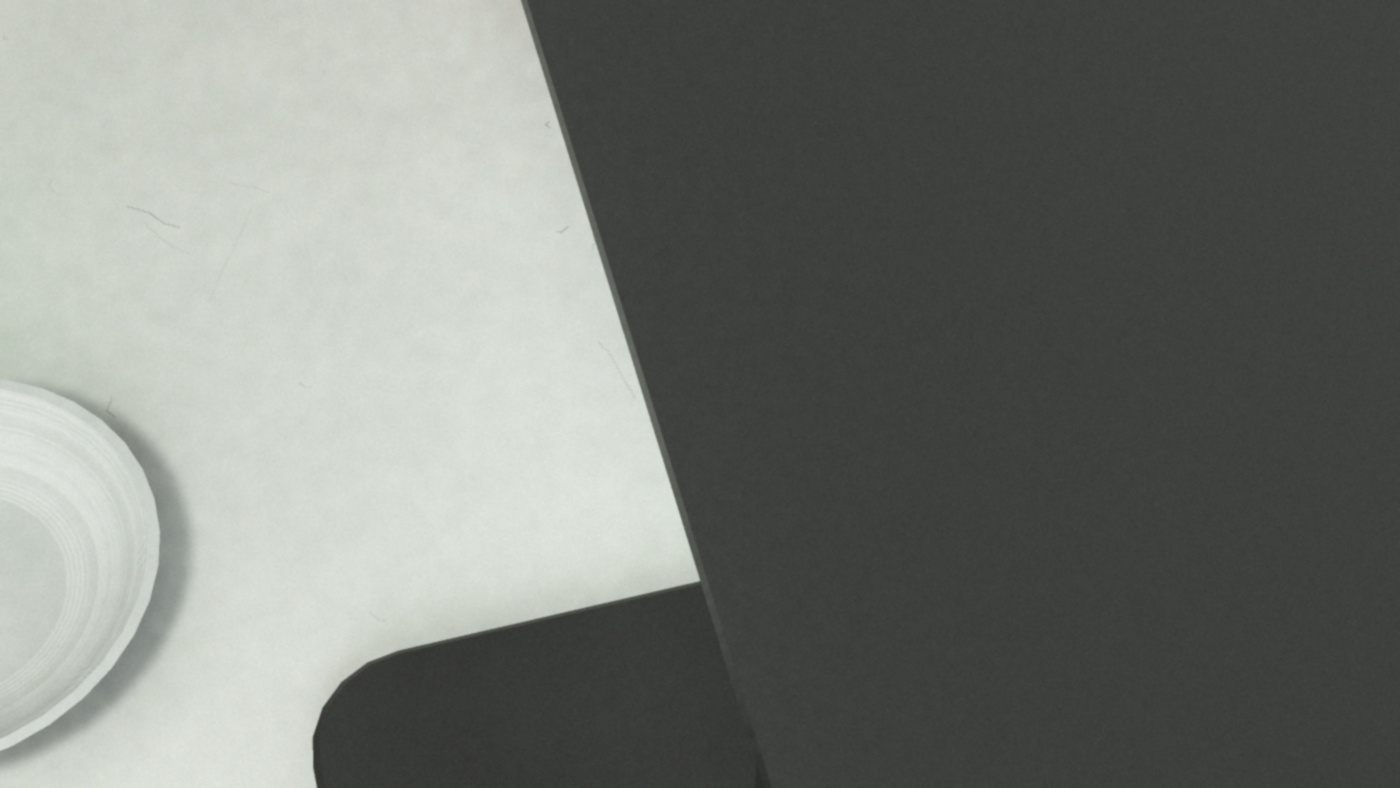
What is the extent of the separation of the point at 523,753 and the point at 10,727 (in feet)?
0.398

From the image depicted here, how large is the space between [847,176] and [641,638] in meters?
0.325

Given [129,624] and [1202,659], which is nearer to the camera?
[1202,659]

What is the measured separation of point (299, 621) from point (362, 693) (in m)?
0.033

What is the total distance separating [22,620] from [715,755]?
176 mm

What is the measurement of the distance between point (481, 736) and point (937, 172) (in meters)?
0.354

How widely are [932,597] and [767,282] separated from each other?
6.5 centimetres

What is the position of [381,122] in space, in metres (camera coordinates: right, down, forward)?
(-0.093, -0.079, 0.659)

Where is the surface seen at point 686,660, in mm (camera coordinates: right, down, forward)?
(-3, 65, 552)

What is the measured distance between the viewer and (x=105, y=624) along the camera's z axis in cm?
55.4

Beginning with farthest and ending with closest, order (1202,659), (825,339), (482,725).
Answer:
(482,725) > (825,339) > (1202,659)

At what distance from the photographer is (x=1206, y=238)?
15.0 cm

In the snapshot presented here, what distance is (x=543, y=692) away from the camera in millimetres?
546

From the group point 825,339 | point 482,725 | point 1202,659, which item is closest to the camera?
point 1202,659

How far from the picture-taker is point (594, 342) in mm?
616

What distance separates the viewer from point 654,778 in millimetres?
534

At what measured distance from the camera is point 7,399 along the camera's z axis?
581 millimetres

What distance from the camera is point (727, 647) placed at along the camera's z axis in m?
0.401

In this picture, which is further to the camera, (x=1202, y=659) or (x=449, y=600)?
(x=449, y=600)

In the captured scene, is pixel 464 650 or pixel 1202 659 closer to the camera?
pixel 1202 659

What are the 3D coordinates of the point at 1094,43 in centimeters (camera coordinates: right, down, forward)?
(2.8, -2.5, 16.3)

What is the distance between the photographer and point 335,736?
21.21 inches

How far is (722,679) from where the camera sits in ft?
1.801
